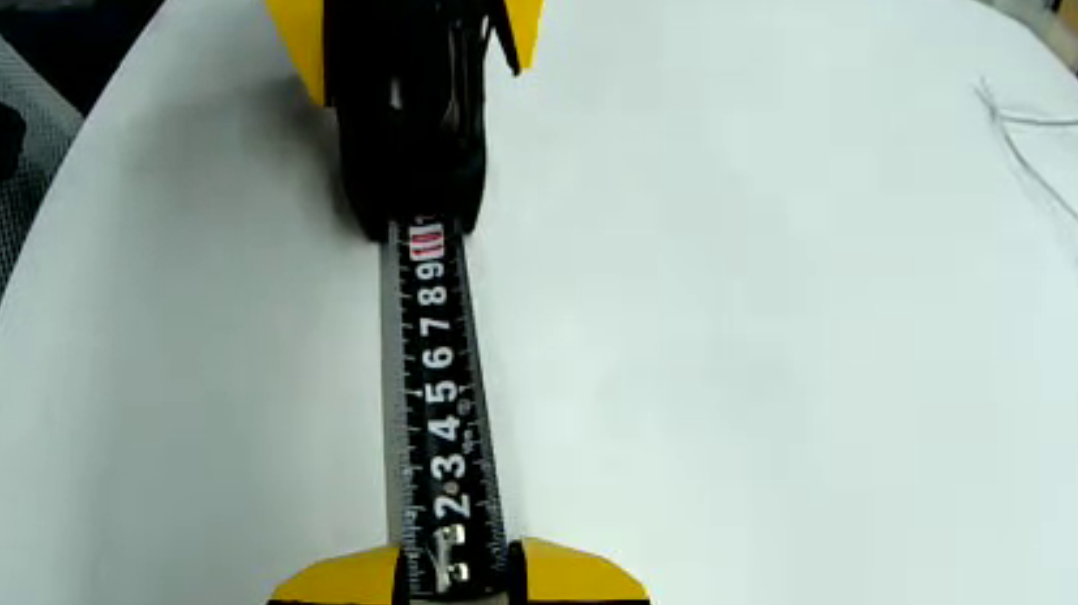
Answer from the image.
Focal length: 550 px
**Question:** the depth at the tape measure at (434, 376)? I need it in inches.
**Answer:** 5.5

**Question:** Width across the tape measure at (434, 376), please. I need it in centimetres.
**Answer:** 2.3

